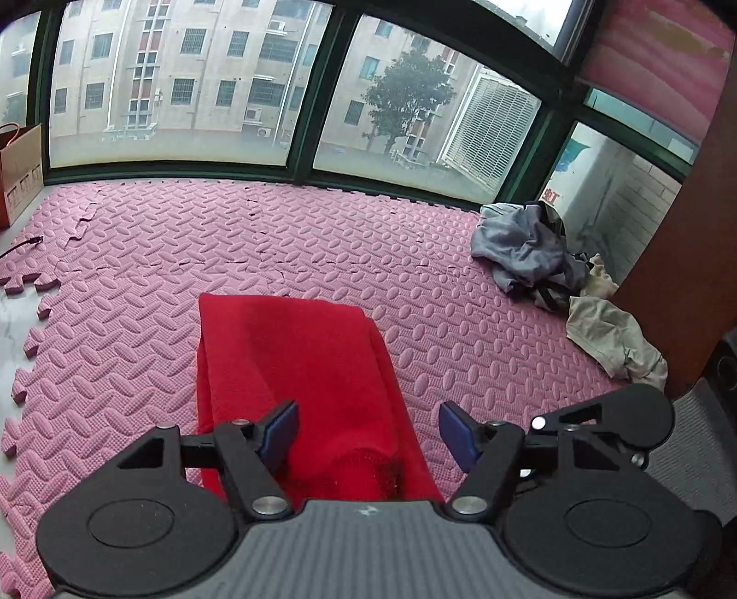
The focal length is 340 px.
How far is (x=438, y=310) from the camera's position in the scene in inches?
17.95

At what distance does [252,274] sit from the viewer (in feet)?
1.294

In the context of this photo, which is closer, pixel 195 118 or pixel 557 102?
pixel 195 118

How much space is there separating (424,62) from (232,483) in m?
0.812

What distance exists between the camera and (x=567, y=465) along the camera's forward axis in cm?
6.7

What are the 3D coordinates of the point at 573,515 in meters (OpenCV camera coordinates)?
(0.039, 0.036, 0.049)

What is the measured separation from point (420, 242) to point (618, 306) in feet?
1.415

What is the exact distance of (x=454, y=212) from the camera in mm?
825

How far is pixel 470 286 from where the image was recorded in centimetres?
54.1

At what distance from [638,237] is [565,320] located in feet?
2.947

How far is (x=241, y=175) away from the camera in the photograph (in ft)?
1.968

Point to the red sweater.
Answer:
(300,367)

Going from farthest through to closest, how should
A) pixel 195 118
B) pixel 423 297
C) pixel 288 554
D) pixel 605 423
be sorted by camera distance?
1. pixel 195 118
2. pixel 423 297
3. pixel 605 423
4. pixel 288 554

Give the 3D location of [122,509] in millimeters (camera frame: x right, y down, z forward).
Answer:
(-49, 36, 47)

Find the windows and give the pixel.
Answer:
[184, 91]

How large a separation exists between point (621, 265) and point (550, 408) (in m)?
1.138

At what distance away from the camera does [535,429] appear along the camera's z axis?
0.162 m

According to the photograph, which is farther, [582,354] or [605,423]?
[582,354]

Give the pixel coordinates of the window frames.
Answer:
[314, 106]

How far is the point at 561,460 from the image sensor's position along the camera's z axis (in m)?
0.070

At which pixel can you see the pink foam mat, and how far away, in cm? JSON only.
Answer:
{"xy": [137, 285], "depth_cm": 31.9}
